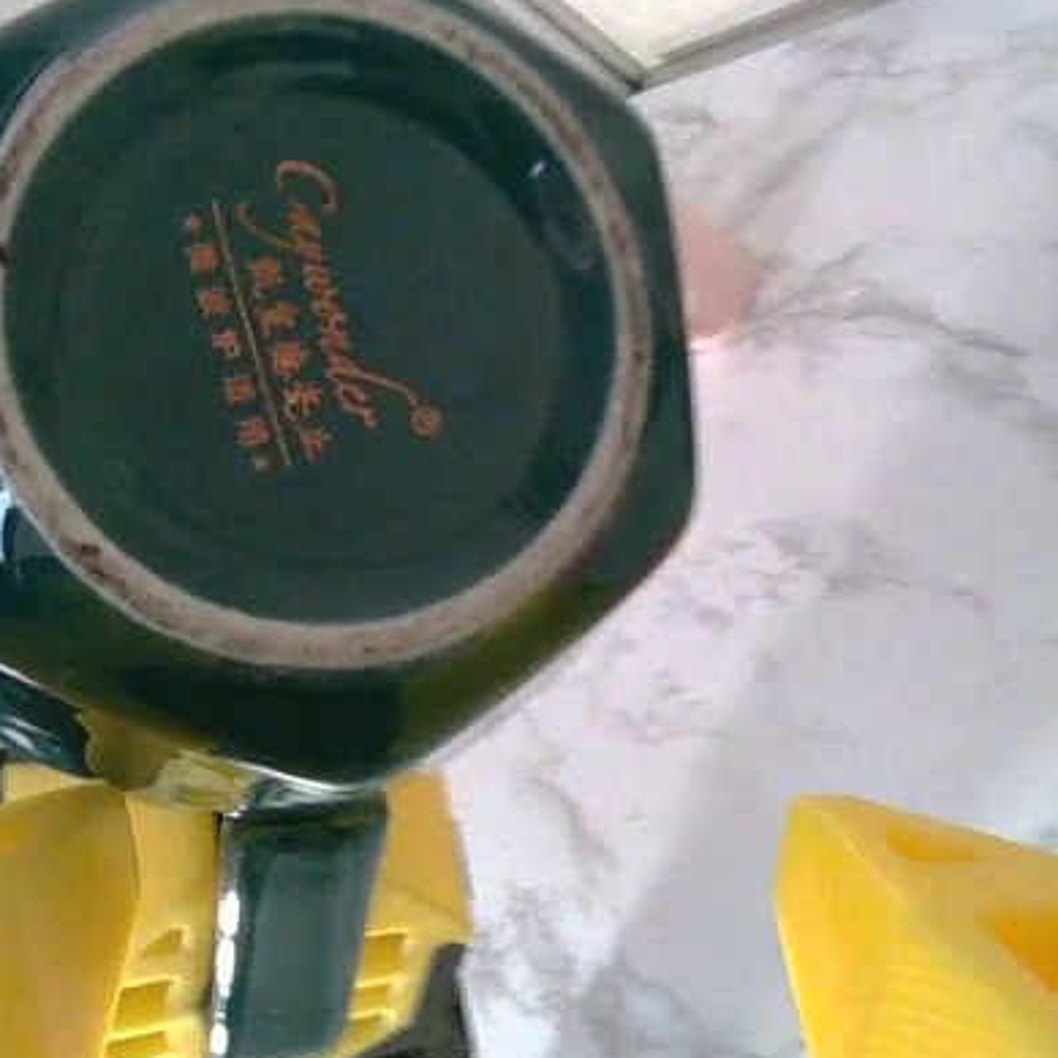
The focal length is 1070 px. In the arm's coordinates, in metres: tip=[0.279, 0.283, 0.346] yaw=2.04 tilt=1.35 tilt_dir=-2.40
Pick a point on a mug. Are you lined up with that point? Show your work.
Mug: pixel (265, 314)
Spot straight below the gripper: right of the image
Error right in the image ~ 0.029 m (as if seen from straight overhead; perspective puts the point's pixel left of the landing spot)
Error up in the image ~ 0.015 m
Image right, in the arm's axes = (cos(yaw), sin(yaw)) = (cos(2.04), sin(2.04)) = (-0.452, 0.892)
Image up, in the arm's axes = (-sin(yaw), cos(yaw)) = (-0.892, -0.452)
Move = error right * image right + error up * image up = 0.029 * (-0.452, 0.892) + 0.015 * (-0.892, -0.452) = (-0.026, 0.019) m
New position = tip + move = (0.279, 0.283) + (-0.026, 0.019) = (0.253, 0.302) m
Distance to move = sqrt((-0.026)**2 + 0.019**2) = 0.032 m
Lined up (within 0.02 m)? 0.032 >= 0.02, so no
